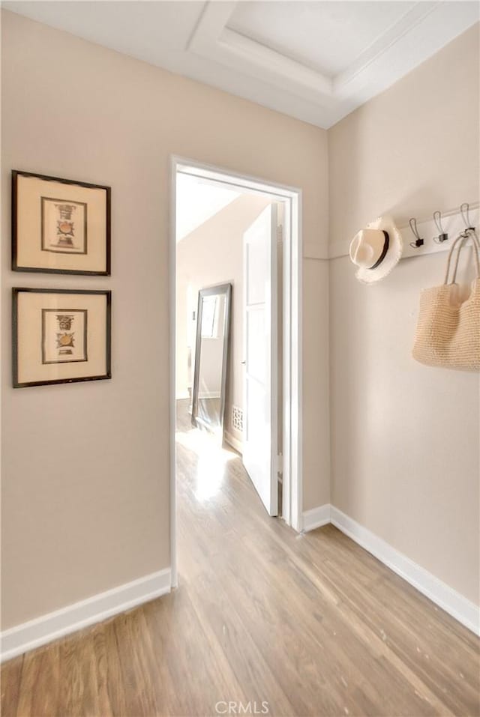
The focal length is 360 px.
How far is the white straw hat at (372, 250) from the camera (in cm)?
177.3
